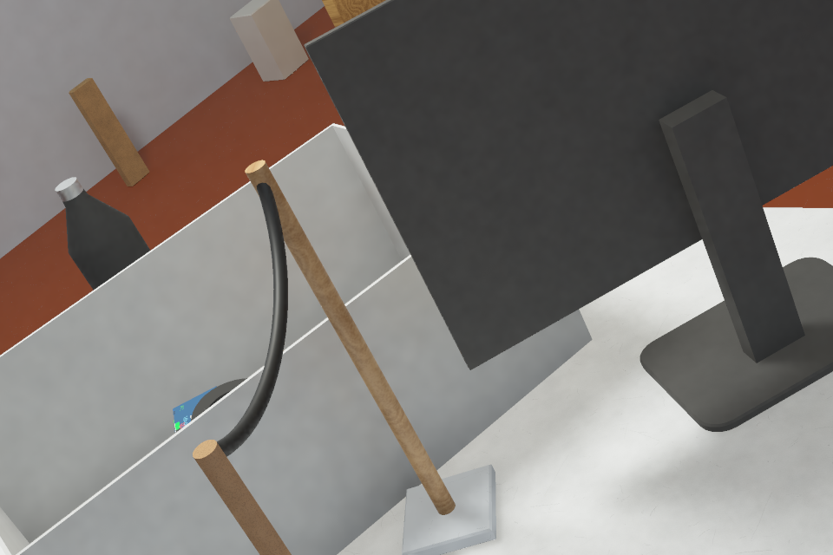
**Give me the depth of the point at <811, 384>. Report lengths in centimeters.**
Roughly 114.9 centimeters.

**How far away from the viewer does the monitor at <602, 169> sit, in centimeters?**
Roughly 108.8 centimeters.

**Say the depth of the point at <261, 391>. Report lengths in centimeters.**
Roughly 86.6 centimeters.

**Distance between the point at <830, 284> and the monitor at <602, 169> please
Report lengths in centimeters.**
Roughly 31.1 centimeters.

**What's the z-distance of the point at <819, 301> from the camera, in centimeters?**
Roughly 122.5 centimeters.

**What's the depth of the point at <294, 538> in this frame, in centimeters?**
Roughly 120.2 centimeters.

